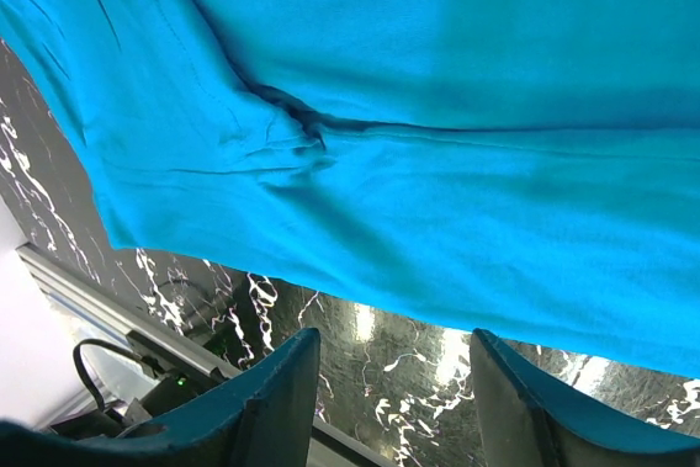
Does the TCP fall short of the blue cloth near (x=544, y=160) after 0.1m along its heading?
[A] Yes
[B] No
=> [B]
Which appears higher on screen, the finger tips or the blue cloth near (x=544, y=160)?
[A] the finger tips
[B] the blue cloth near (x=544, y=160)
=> [B]
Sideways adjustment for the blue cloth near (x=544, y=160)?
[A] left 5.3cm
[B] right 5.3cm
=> [B]
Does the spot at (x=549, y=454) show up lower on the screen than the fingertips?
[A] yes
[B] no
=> [A]
